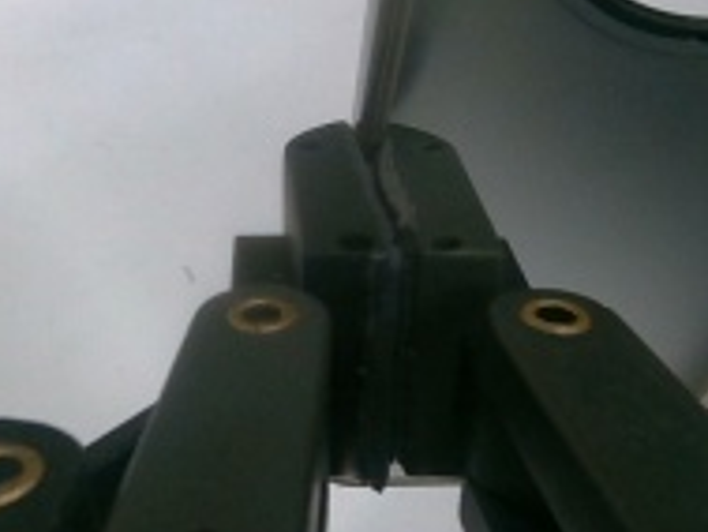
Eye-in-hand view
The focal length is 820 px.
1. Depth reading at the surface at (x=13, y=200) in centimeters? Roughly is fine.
27 centimetres
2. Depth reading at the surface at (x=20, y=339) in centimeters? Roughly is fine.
25 centimetres
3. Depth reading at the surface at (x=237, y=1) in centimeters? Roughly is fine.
33 centimetres
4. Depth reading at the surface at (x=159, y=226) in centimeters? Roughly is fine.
28 centimetres
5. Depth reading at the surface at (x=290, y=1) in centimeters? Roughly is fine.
34 centimetres
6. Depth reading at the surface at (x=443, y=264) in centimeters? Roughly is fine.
9 centimetres
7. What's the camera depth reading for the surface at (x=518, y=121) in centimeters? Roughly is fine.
13 centimetres
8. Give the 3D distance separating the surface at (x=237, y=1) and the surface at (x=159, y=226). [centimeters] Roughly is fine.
11 centimetres
